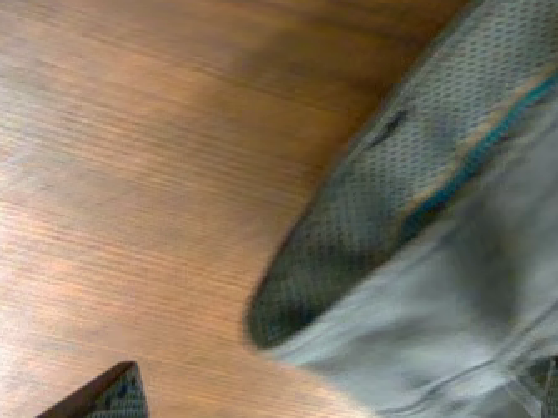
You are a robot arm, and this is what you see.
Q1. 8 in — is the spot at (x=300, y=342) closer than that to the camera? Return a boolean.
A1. true

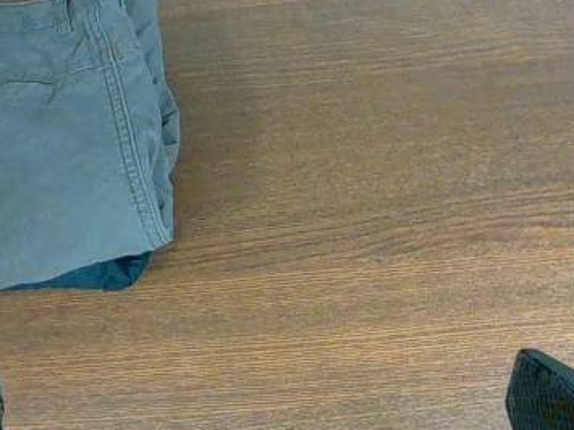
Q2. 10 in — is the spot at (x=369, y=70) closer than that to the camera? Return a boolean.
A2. false

